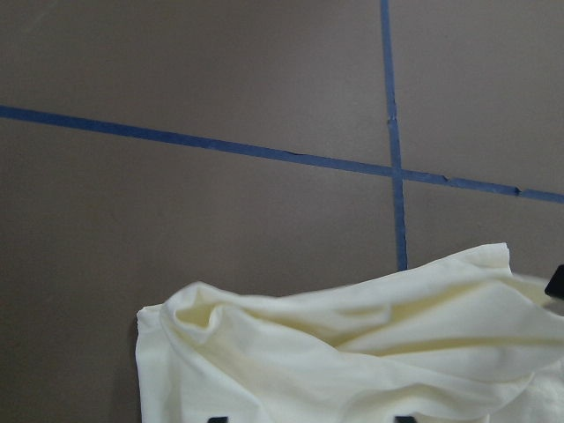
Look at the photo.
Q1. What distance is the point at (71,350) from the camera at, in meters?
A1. 0.264 m.

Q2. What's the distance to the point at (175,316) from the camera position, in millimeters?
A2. 275 mm.

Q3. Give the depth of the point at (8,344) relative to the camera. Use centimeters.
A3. 25.8 cm.

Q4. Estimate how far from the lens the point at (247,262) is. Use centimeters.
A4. 31.1 cm.

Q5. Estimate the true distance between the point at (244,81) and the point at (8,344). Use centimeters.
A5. 27.2 cm.

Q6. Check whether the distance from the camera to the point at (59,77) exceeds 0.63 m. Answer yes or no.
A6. No.

